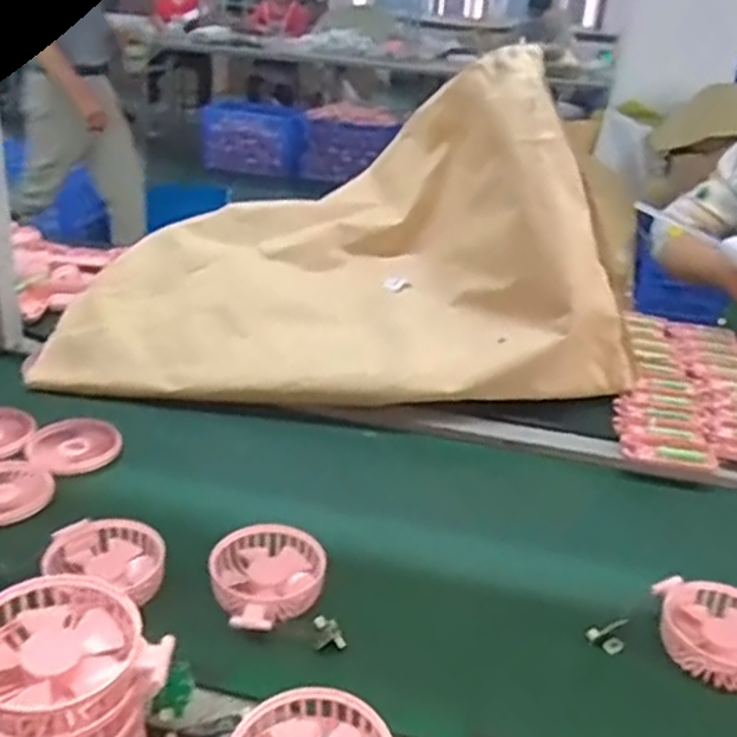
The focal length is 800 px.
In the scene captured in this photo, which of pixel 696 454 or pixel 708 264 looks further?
pixel 708 264

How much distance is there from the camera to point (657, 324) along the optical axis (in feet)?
3.80

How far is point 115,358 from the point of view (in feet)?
3.04

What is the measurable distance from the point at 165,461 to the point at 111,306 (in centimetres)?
28.5

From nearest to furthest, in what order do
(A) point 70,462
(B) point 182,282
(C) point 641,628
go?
(C) point 641,628, (A) point 70,462, (B) point 182,282

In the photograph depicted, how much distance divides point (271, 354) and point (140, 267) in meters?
0.24

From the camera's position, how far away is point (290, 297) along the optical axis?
102.4cm

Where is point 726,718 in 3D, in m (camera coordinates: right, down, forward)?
(0.255, 0.249, 0.573)

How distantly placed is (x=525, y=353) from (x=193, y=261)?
451 millimetres

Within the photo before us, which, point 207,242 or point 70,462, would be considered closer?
point 70,462

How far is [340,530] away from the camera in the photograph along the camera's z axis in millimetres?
778

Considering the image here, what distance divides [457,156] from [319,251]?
8.62 inches

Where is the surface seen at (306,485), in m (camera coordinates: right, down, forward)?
(-0.063, 0.118, 0.810)

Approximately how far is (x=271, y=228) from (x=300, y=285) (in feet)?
0.38

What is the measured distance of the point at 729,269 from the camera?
3.771 feet

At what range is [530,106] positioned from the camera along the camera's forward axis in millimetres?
928

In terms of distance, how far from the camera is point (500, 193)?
3.166ft

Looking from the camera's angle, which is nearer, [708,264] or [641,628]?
[641,628]

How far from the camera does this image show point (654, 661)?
1.985 feet

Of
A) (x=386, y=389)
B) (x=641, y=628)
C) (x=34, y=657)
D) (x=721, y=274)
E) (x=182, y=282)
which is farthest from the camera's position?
(x=721, y=274)

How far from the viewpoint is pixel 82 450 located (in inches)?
31.24

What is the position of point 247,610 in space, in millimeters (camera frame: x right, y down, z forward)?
(-89, 179, 593)

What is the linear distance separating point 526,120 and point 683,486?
445 mm
